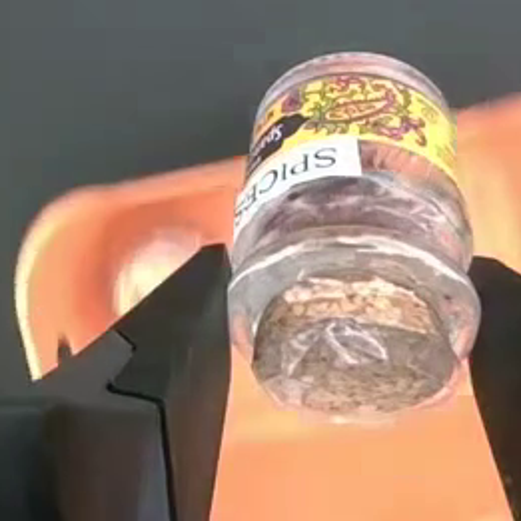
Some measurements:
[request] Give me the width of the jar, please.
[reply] About 3.3 cm.
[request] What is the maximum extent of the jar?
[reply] About 5.9 cm.
